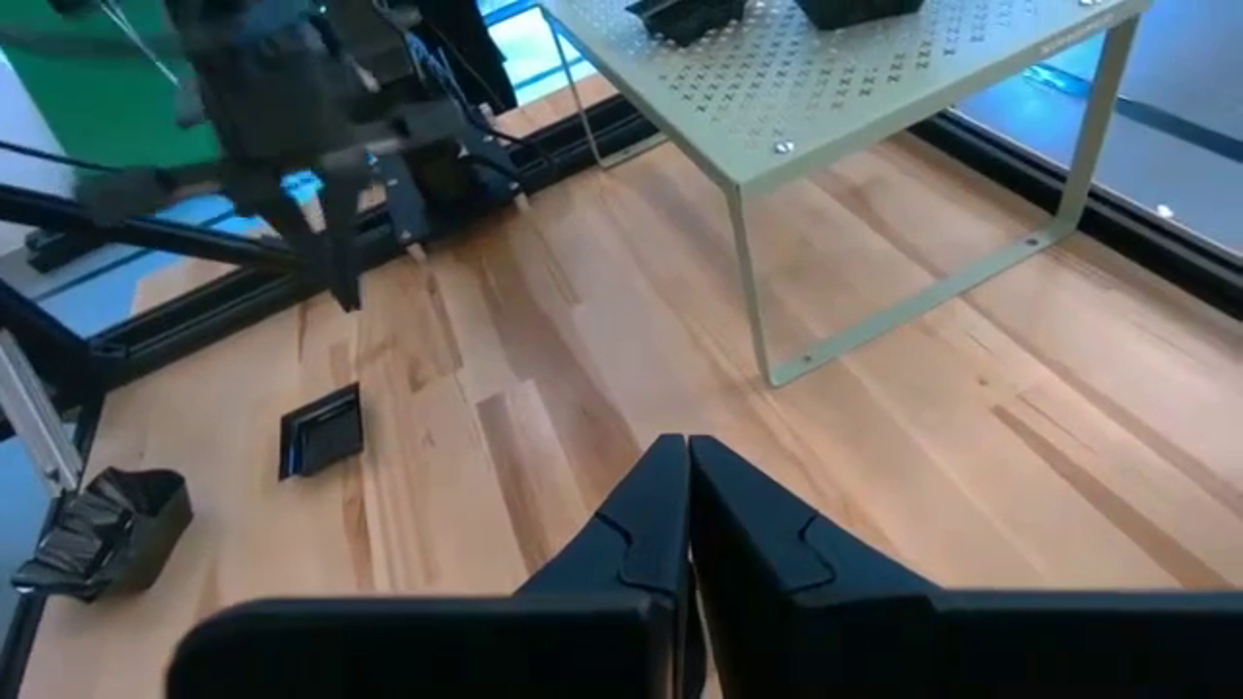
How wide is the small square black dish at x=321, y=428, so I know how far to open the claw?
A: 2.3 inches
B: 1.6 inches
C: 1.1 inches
A: 2.3 inches
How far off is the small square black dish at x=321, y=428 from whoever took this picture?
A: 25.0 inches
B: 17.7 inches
B: 17.7 inches
